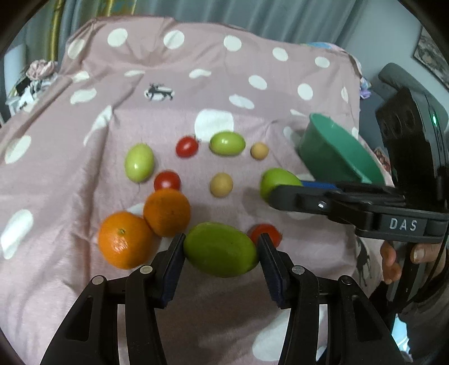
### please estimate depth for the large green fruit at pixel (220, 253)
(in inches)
3.9in

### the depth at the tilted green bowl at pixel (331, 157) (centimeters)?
21.3cm

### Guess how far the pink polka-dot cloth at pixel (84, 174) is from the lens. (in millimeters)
130mm

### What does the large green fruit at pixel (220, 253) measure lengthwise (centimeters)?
4.9cm

